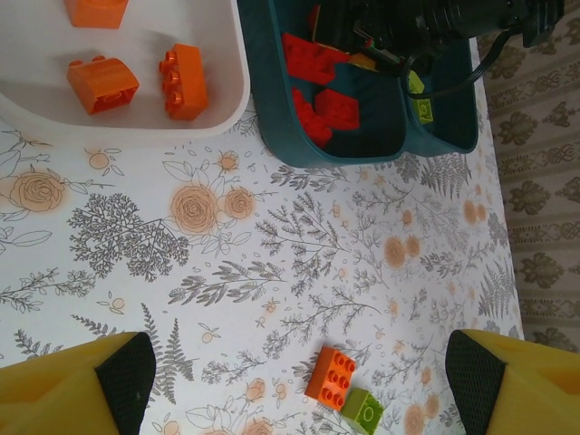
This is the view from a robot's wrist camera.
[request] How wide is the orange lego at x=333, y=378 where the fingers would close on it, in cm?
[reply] 4 cm.
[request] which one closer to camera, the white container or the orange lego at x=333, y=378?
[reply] The white container.
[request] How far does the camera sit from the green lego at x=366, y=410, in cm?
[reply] 35 cm.
